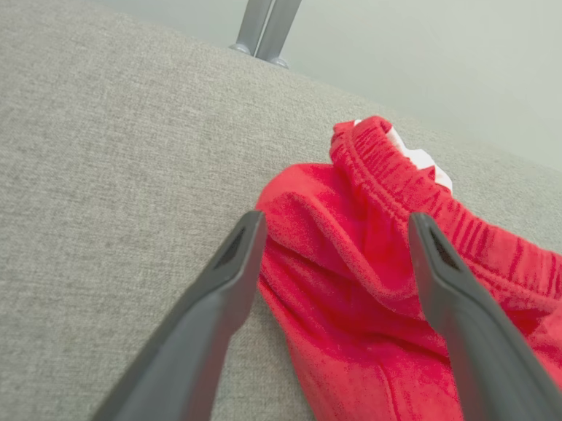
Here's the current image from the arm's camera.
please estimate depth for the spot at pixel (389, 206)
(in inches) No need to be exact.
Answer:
5 inches.
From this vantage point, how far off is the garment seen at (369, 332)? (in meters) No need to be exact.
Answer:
0.13 meters.
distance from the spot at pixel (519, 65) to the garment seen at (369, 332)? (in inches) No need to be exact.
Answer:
28 inches.
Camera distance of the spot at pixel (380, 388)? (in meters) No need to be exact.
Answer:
0.12 meters.
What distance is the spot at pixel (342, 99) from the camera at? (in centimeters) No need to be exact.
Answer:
31 centimeters.
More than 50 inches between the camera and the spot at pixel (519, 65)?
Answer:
No.
